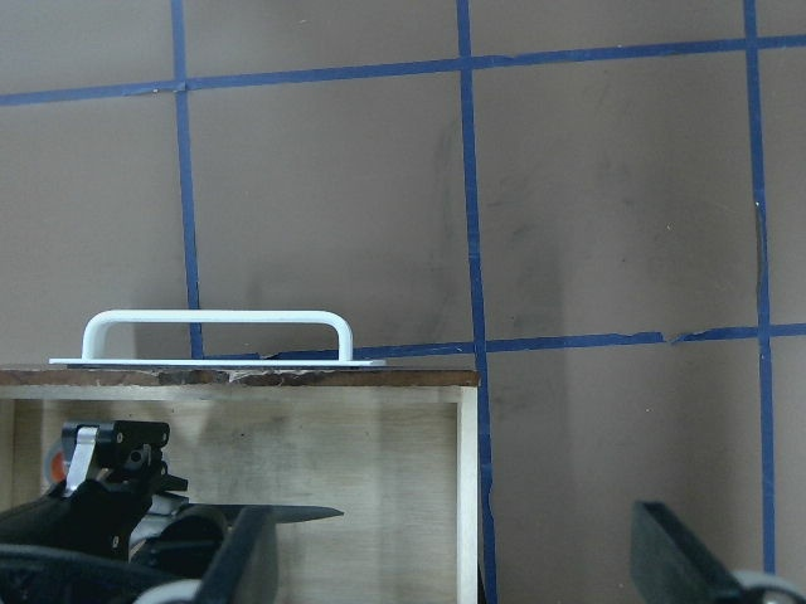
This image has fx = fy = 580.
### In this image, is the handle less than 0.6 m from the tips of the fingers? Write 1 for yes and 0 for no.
1

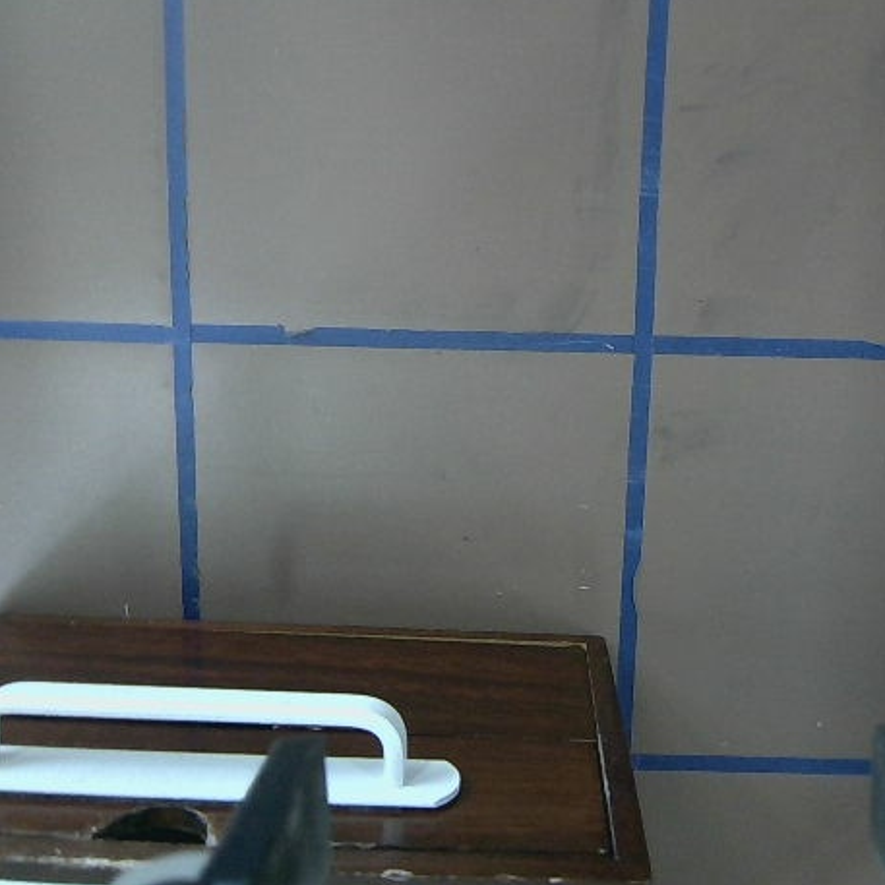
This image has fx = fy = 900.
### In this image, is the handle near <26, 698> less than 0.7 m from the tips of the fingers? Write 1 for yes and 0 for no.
1

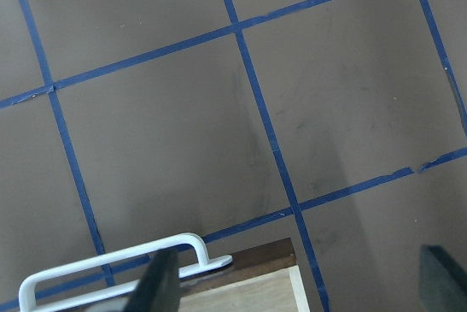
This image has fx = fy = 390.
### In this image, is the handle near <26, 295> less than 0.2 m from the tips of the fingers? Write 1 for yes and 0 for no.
0

